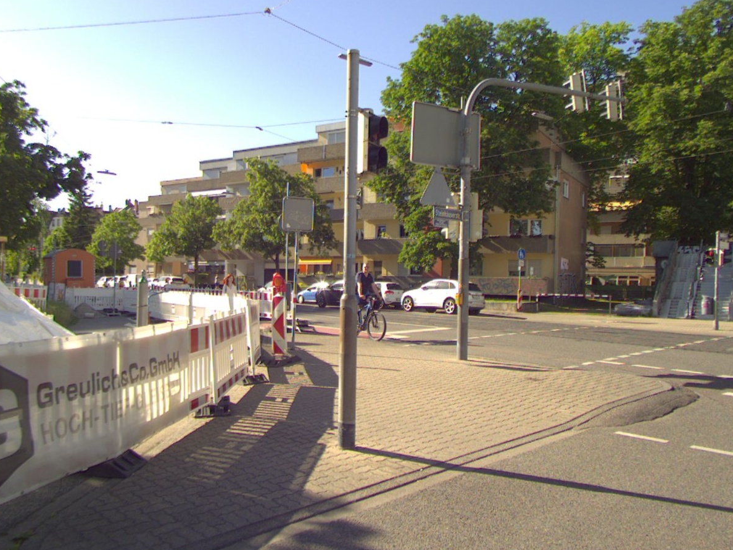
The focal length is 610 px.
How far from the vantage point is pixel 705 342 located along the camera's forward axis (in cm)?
1626

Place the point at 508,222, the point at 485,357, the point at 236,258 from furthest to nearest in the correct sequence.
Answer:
the point at 236,258 → the point at 508,222 → the point at 485,357

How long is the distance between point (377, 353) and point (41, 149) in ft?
76.1

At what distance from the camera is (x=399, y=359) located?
1098 cm

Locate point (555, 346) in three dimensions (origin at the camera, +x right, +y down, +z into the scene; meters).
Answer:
(4.22, 1.56, 14.50)

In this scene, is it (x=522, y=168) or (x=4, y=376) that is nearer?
(x=4, y=376)

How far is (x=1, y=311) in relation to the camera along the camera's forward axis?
11105 millimetres

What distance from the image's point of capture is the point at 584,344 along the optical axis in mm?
14985

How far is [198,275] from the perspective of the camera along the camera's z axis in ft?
205

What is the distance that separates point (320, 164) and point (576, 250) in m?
22.6

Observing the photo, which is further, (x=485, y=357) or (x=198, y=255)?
(x=198, y=255)

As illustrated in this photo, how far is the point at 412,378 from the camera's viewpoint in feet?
29.8

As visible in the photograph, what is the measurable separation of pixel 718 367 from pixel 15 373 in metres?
11.4

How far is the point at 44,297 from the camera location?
2251cm

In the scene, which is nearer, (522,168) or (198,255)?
(522,168)

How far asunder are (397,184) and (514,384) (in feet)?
118

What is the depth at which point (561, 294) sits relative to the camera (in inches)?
1698

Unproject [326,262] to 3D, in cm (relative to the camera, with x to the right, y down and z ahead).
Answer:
(-368, -108, 5567)

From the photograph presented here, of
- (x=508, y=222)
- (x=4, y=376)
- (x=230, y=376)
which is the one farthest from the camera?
(x=508, y=222)

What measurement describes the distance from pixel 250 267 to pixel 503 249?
32242mm

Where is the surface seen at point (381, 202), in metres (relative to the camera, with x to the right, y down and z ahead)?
(1.06, -5.35, 47.74)

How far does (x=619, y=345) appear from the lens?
15079 mm

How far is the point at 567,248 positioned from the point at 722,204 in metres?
10.9
